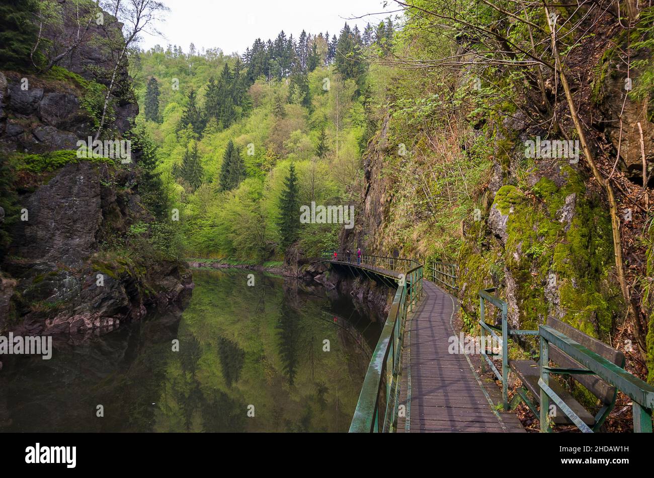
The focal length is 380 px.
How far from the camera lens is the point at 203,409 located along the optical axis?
43.9 ft

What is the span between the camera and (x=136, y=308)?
72.1 ft

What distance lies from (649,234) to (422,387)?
3842mm

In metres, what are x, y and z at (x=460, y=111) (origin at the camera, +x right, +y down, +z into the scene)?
(7.05, -6.74, 20.34)

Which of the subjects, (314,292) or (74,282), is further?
(314,292)

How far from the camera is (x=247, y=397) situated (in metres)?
14.6

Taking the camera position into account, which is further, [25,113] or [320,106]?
[320,106]

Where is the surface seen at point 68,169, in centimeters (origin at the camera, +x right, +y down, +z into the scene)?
(-1311, -352, 1948)

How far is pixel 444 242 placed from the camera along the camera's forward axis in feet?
67.7

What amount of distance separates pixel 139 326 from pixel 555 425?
20643mm

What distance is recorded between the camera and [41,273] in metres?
17.9

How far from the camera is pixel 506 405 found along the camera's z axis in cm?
491

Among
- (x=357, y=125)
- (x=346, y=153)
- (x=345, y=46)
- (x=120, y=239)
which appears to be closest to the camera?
(x=120, y=239)

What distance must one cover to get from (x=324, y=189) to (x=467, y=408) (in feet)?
150

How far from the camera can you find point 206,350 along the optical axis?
19.0 meters

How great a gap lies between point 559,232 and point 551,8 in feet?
15.1

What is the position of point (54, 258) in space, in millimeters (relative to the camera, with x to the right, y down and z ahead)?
(-13069, 940, 18391)

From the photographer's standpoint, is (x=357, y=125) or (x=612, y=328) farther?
(x=357, y=125)

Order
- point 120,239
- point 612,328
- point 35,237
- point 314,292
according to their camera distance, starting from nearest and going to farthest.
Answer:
point 612,328
point 35,237
point 120,239
point 314,292

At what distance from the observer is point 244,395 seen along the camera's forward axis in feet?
48.3

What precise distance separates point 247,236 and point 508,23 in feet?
161

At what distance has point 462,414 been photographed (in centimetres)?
489

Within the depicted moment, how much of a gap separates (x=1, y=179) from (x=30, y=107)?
269 inches
